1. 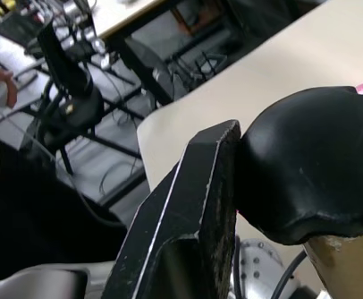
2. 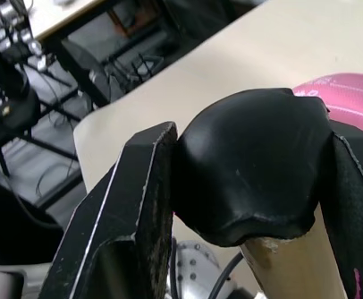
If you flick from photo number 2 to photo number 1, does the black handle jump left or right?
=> right
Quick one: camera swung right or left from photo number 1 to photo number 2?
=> right
